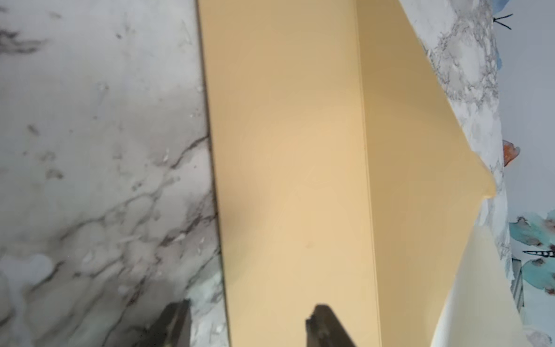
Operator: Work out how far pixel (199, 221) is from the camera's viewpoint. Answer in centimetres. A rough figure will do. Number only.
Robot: 11
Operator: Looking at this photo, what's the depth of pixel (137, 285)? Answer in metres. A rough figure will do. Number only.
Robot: 0.09
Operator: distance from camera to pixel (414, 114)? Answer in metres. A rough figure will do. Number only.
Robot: 0.17
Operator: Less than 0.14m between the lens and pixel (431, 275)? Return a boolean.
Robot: False
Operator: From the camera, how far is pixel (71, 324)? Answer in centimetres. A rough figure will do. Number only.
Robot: 8
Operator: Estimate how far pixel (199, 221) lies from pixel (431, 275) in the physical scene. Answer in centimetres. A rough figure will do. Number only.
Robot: 14
